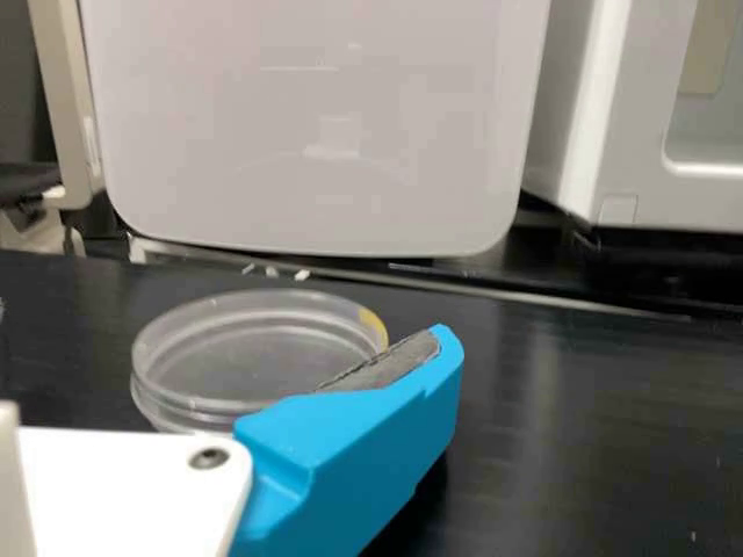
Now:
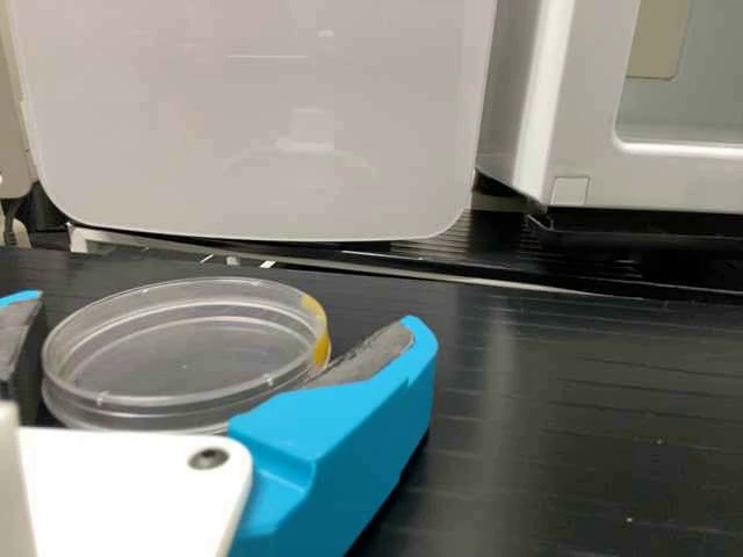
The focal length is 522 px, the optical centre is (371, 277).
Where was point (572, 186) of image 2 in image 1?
[621, 205]
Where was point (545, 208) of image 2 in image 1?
[592, 227]
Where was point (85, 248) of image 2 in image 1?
[143, 258]
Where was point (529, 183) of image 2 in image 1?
[577, 202]
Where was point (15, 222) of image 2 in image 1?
[73, 231]
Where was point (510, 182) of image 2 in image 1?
[556, 200]
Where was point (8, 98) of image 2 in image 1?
[73, 113]
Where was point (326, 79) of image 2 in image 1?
[377, 99]
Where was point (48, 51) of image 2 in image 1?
[117, 72]
